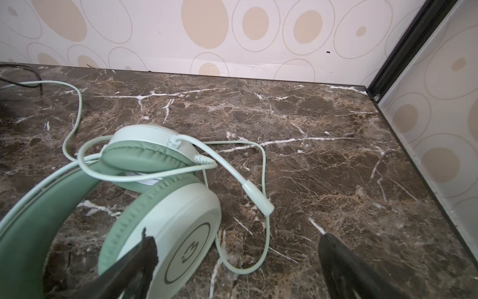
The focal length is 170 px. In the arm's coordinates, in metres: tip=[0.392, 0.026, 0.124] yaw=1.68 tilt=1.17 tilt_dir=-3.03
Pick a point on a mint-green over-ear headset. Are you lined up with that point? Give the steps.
Mint-green over-ear headset: pixel (150, 159)
Going straight down, the gripper lands at: (236, 269)
Offset right in the picture ≈ -0.078 m
Offset up in the picture ≈ 0.069 m
Picture right, in the arm's axes = (cos(yaw), sin(yaw)) = (cos(1.68), sin(1.68)) = (-0.109, 0.994)
Picture up, in the arm's axes = (-sin(yaw), cos(yaw)) = (-0.994, -0.109)
Move = offset right × picture right + offset up × picture up = -0.078 × (-0.109, 0.994) + 0.069 × (-0.994, -0.109) = (-0.060, -0.085) m
Target = tip + move = (0.392, 0.026) + (-0.060, -0.085) = (0.332, -0.059) m
Length of the move = √((-0.060)² + (-0.085)²) = 0.104 m
Lined up (within 0.02 m)? 0.104 ≥ 0.02, so no
